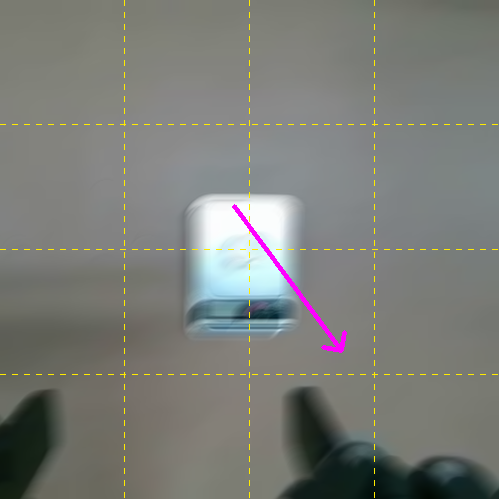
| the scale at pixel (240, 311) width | 0.142 m |
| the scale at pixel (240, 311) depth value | 0.598 m |
